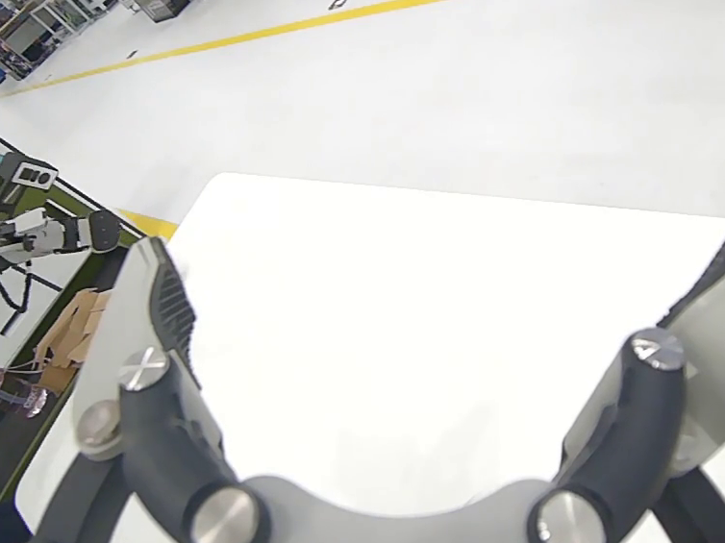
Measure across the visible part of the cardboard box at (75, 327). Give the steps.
Real size ≈ 22.0 cm
Endpoints: (41, 385), (97, 292)
Apparent size = sqrt((97 - 41)^2 + (385 - 292)^2) = 109 px
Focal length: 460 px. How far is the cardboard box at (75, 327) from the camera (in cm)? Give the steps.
Distance = focal length * real size / apparent size = 460 * 22.0 / 109 = 92.8 cm
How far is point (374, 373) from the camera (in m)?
0.478
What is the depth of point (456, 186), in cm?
141.8
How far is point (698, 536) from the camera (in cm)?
7.1
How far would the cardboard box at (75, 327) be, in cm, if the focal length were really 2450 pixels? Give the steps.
Distance = focal length * real size / apparent size = 2450 * 22.0 / 109 = 494.5 cm
